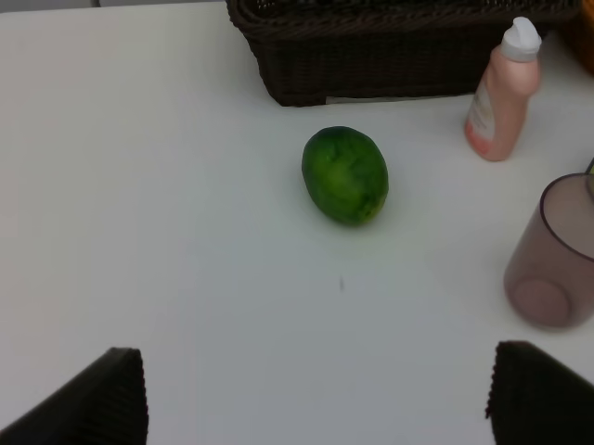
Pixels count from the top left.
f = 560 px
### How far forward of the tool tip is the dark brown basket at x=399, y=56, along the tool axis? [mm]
402 mm.

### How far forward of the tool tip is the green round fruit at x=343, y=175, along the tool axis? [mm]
300 mm.

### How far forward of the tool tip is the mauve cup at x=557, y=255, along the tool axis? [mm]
197 mm.

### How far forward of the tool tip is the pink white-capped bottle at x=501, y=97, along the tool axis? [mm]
343 mm.

